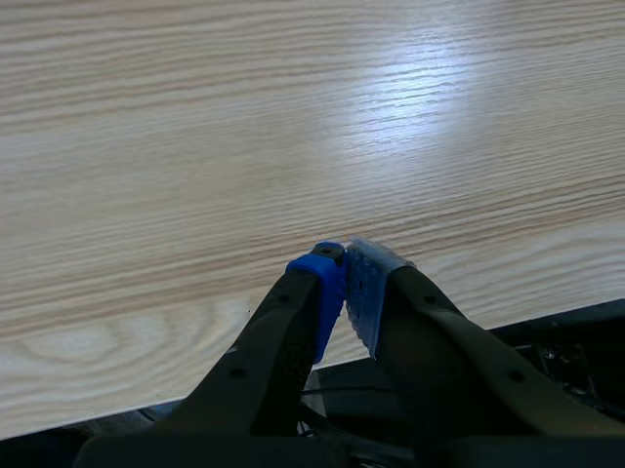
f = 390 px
The spot at (166,126) lies at roughly 166 millimeters from the camera.
The spot at (343,169) sits 168 millimeters from the camera.
Along the camera's viewing axis, the spot at (256,227) is 161 millimeters out.
The distance from the camera to the spot at (400,214) comes out to 166 millimeters.
Taking depth into account, the spot at (404,225) and the spot at (400,214) are 5 millimeters apart.
The distance between the lens and the spot at (216,322) is 154 millimeters.
